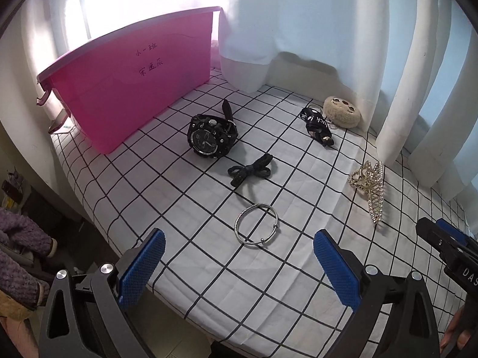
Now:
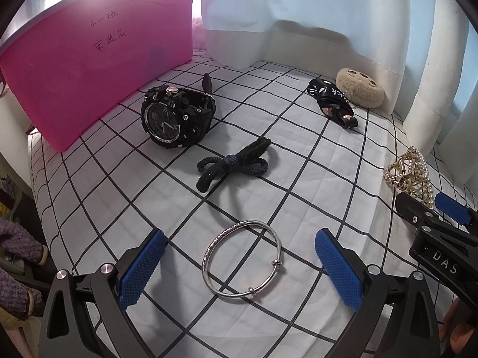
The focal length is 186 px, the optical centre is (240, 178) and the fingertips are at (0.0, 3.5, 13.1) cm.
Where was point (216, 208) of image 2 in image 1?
[241, 196]
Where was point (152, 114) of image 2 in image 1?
[196, 135]
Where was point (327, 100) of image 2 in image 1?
[312, 126]
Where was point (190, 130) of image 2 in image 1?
[223, 148]
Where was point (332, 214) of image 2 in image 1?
[309, 201]
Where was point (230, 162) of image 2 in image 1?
[249, 169]
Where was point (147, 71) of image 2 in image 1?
[175, 91]
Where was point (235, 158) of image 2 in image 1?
[252, 167]
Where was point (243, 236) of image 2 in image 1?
[257, 211]
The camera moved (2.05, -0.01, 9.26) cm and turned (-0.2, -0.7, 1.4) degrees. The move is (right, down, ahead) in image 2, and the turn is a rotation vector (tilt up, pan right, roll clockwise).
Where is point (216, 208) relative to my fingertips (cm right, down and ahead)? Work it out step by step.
Match in image 1: (241, 196)
Lens distortion: small
With the camera's turn undone = (241, 196) rotated by (0.2, 0.7, -1.4) degrees = (244, 195)
Disparity in x = 244 - 216 = 28 px
Pixels from centre = 244 - 240 = 4 px
Depth = (focal length · move right - pixels from centre · move ahead) / disparity = (186 · 2.05 - 4 · 9.26) / 28 = (381.3 - 37.04) / 28 = 344.26 / 28 = 12.3 cm
Right of the camera = (x - centre x) · depth / focal length = (216 - 240) · 12.3 / 186 = -1.6 cm
Down from the camera = (y - centre y) · depth / focal length = (208 - 178) · 12.3 / 186 = 2.0 cm
From the fingertips = (right, down, depth) - fingertips = (-1.6, 2.0, 12.3) - (0.0, 3.5, 13.1) = (-1.6, -1.5, -0.8) cm
Between the fingers? maybe
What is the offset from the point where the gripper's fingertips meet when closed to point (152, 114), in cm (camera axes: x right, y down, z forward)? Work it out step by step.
Match in image 1: (196, 135)
Lens distortion: too large to triangulate
Depth ≈ 13.9 cm
Right of the camera ≈ -7.4 cm
Down from the camera ≈ -5.4 cm
From the fingertips = (right, down, depth) - fingertips = (-7.4, -5.4, 13.9) - (0.0, 3.5, 13.1) = (-7.4, -8.9, 0.8) cm
Between the fingers? no
